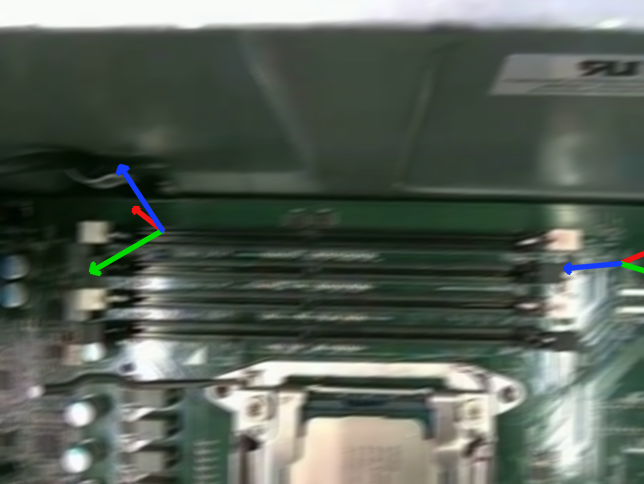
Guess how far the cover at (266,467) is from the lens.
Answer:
18.1 centimeters, roughly.
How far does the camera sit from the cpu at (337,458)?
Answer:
Somewhere near 17.9 centimeters.
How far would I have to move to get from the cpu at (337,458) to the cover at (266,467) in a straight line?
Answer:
I get 2.3 centimeters.
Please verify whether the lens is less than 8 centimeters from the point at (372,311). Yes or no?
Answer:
No
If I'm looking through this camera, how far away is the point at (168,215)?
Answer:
It's roughly 19.7 centimeters from the lens.
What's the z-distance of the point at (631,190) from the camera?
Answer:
Approximately 17.6 centimeters.
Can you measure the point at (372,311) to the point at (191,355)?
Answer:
I get 6.1 centimeters.
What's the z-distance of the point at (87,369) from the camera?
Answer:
Roughly 19.5 centimeters from the viewpoint.
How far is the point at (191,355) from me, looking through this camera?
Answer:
Depth: 19.3 centimeters.
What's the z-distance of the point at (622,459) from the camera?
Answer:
Depth: 18.0 centimeters.
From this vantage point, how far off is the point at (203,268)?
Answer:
Looks like 19.4 centimeters.
